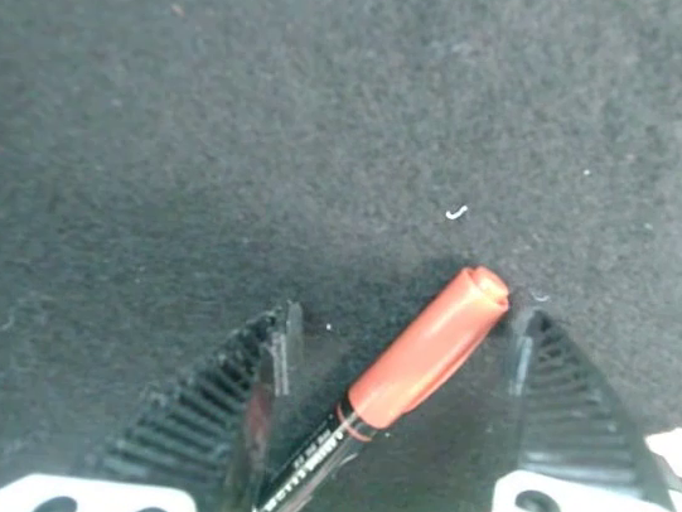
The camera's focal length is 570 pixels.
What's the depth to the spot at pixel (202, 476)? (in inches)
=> 3.5 inches
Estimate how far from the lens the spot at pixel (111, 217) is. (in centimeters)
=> 11.1 centimeters
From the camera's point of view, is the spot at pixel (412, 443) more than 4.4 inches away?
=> Yes
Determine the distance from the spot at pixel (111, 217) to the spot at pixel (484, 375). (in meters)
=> 0.090 meters
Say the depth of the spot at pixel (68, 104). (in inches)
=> 3.9 inches
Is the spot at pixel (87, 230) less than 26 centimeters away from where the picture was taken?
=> Yes
